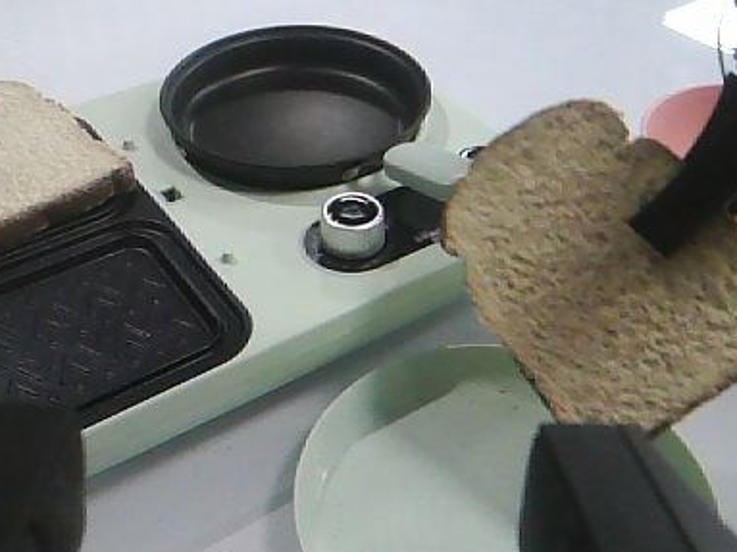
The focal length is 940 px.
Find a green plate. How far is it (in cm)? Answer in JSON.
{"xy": [412, 466], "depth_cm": 45.2}
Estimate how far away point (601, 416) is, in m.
0.37
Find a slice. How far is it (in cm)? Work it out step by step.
Position in the image: (626, 333)
Opposite edges: (518, 128), (715, 394)
Size in pixels = √((715 - 518)² + (394 - 128)²) = 331 px
Real size ≈ 13.2 cm
Depth = focal length · real size / size in pixels = 940 · 13.2 / 331 = 37.5 cm
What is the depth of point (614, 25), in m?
0.80
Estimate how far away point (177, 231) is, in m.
0.51
